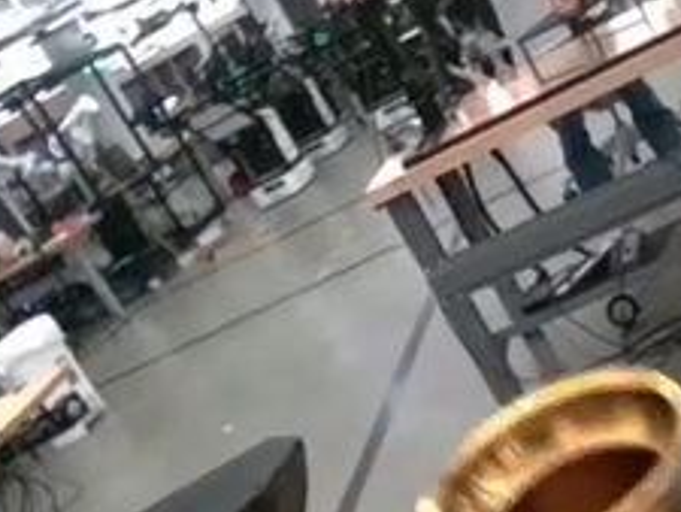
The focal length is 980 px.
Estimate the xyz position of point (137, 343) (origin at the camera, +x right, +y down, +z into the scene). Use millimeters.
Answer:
(-1108, 503, 5738)

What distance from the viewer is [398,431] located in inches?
129.40

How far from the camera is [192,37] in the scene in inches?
223.88

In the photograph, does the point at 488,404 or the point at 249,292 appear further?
the point at 249,292

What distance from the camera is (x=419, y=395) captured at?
3.449 metres

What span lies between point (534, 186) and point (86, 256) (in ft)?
10.770

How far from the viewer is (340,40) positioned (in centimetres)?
560.2

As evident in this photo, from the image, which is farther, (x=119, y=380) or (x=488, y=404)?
(x=119, y=380)

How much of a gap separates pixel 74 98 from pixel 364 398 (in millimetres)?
2935

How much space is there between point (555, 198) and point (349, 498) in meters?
1.141

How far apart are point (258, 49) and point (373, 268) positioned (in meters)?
1.466

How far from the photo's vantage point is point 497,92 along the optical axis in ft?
8.914

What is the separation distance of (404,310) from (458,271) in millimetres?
1693

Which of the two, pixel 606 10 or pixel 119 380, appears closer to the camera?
pixel 606 10

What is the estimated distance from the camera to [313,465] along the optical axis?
341.1 cm

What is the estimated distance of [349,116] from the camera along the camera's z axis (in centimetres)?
580.5

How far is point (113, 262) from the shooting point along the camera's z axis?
5963mm

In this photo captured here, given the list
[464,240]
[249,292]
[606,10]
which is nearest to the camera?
[606,10]

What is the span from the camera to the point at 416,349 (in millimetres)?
3858

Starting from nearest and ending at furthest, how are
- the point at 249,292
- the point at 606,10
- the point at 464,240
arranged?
the point at 606,10 < the point at 464,240 < the point at 249,292

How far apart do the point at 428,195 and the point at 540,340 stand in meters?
0.617

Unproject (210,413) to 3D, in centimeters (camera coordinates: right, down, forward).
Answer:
(-56.3, 71.3, 452.4)

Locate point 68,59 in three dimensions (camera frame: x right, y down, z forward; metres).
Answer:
(-1.459, -1.072, 5.717)
